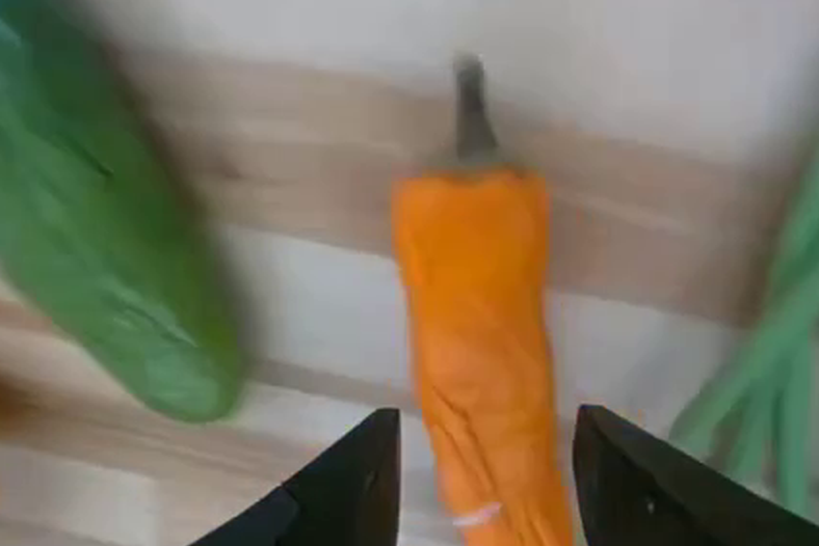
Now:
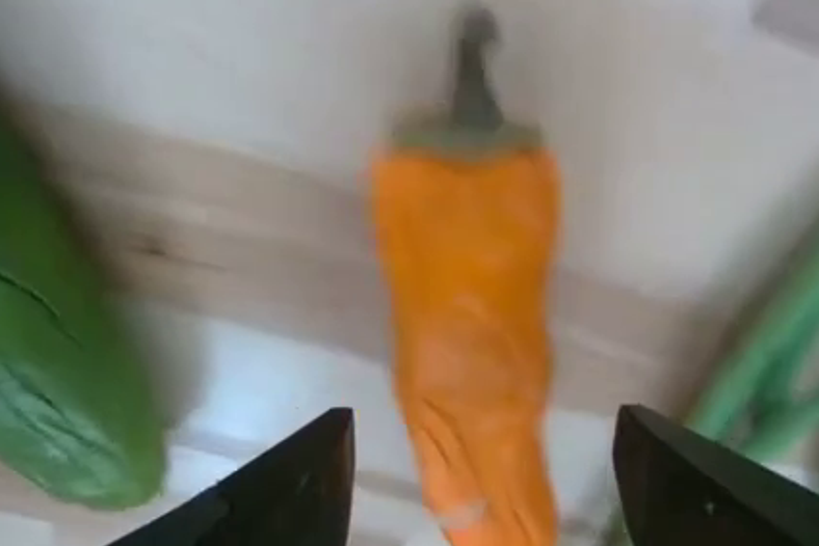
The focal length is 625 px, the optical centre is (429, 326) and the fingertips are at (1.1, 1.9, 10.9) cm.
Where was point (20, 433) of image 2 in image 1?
[127, 337]
